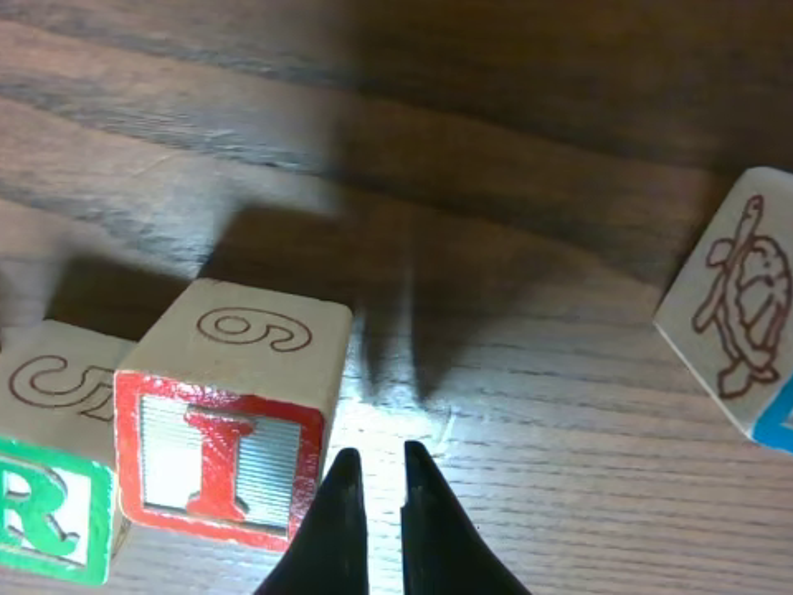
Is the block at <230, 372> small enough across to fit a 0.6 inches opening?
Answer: No
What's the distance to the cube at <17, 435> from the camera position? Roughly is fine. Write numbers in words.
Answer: Three inches
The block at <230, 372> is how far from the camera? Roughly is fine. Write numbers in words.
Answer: Three inches
